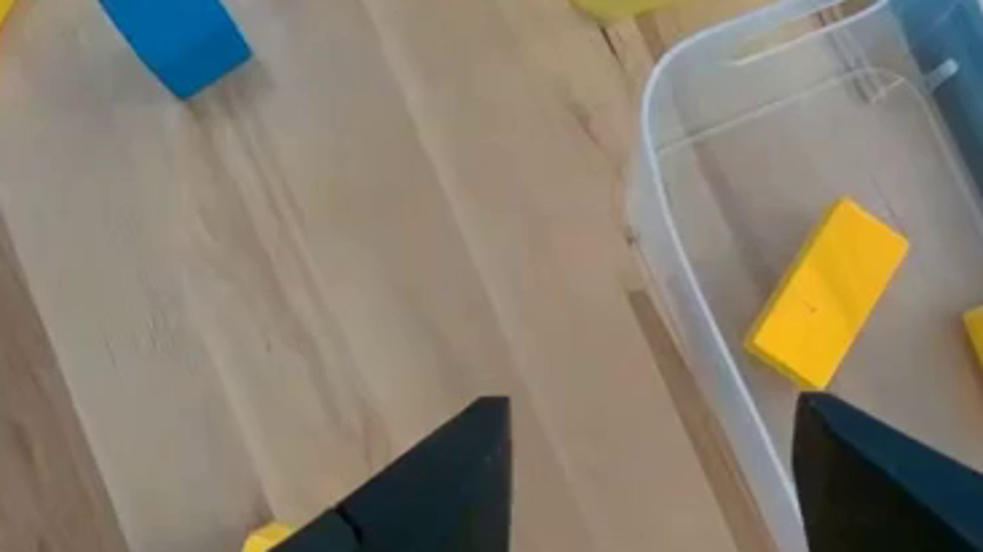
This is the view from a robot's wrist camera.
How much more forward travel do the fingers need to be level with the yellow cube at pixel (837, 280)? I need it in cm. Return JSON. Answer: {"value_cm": 18.1}
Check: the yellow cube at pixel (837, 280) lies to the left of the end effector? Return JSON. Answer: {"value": false}
